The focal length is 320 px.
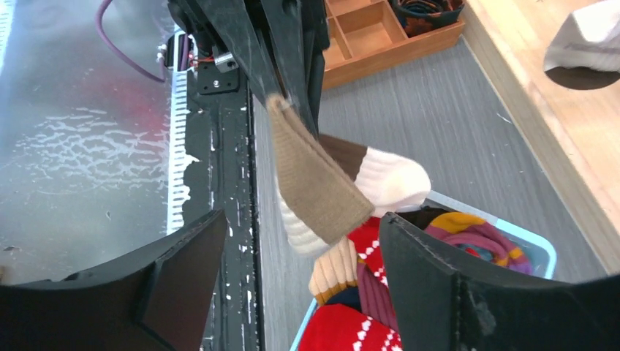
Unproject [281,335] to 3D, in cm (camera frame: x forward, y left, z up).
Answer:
(40.9, 3.2, -20.2)

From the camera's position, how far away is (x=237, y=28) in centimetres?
15.0

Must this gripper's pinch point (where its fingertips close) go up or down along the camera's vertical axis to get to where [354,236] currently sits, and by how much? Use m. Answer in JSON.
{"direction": "down", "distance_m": 0.042}

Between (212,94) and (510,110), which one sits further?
(212,94)

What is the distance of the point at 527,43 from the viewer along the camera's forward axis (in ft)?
1.594

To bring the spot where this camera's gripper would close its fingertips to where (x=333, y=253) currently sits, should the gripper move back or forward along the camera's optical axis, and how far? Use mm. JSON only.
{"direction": "forward", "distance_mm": 183}

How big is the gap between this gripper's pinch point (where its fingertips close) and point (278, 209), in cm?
31.0

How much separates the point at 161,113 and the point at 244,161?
17.1cm

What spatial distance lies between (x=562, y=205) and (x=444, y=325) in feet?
1.494

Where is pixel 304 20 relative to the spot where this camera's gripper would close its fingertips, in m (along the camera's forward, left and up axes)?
(0.020, -0.002, 0.104)

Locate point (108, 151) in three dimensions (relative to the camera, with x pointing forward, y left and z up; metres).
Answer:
(0.509, 0.321, 0.045)

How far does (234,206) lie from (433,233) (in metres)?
0.272

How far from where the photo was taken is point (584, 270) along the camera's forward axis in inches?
15.48

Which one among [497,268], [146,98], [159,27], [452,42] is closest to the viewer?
[497,268]

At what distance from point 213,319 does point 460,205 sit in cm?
34.2

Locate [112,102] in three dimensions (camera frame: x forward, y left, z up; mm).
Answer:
(538, 331, 133)

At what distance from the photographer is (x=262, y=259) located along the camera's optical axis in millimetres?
439

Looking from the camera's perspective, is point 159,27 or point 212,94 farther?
point 159,27

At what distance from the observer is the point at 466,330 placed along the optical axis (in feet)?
0.229

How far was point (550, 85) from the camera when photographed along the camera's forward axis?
46.3 cm

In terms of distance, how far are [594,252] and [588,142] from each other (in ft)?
0.498

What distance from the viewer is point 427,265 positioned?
92mm

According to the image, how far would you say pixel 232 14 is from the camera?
0.483 ft

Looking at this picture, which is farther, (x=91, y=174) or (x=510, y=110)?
(x=91, y=174)

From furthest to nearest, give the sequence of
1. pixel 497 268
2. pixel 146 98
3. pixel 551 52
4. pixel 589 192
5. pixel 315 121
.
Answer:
pixel 146 98, pixel 589 192, pixel 551 52, pixel 315 121, pixel 497 268

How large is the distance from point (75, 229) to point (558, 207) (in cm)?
69.0

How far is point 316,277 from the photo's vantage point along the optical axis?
330 millimetres
